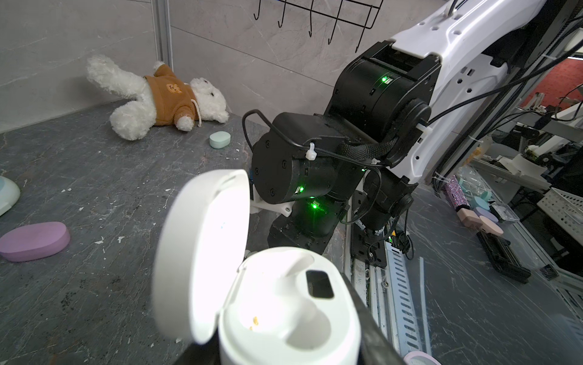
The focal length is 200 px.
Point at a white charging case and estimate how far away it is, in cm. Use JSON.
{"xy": [274, 312], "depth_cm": 6.3}
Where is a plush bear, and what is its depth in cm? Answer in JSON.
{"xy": [168, 102], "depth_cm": 52.2}
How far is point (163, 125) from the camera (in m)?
0.556
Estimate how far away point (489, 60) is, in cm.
27.2
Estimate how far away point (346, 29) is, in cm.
55.9
